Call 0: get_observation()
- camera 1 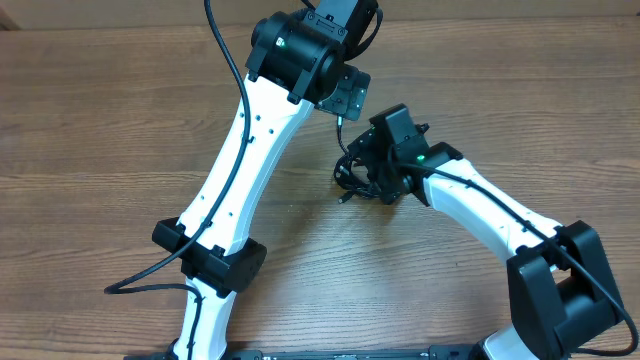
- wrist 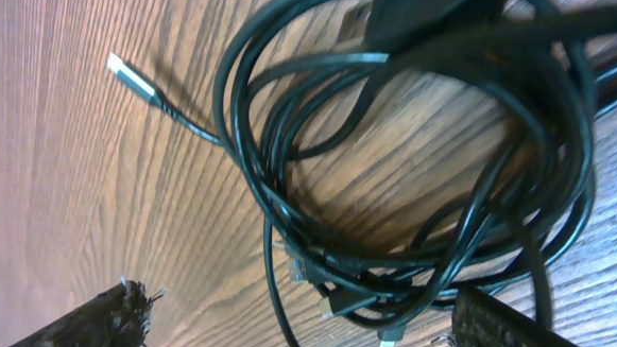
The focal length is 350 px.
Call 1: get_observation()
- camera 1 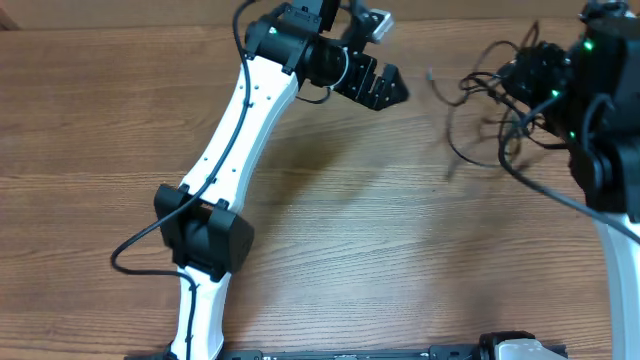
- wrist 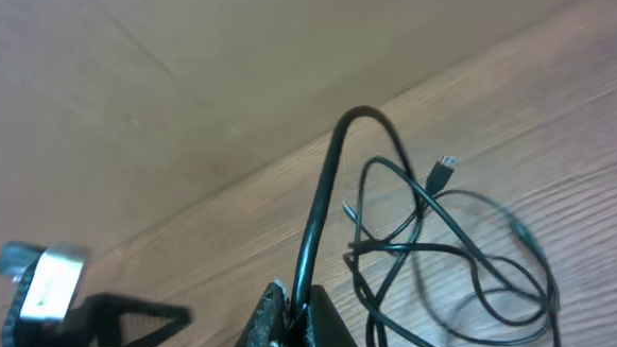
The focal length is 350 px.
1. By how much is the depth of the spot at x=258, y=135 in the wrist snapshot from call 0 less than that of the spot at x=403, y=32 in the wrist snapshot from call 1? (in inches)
13.0in
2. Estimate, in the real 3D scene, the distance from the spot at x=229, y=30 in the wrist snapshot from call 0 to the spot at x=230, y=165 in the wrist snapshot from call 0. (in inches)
2.8in
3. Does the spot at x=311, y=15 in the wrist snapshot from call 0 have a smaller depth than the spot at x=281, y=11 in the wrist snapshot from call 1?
yep
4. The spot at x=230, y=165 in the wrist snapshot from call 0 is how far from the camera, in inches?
7.6in
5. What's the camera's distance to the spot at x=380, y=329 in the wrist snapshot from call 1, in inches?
17.4in
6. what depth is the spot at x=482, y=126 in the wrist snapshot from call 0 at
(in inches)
4.9in
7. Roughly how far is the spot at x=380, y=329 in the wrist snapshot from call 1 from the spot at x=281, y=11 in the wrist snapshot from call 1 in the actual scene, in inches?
16.7in
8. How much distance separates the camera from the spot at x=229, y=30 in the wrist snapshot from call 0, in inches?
6.4in
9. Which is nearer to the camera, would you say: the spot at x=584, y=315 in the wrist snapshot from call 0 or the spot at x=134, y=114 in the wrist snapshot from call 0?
the spot at x=584, y=315 in the wrist snapshot from call 0
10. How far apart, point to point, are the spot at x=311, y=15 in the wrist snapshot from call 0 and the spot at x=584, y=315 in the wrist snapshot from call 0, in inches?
6.2in
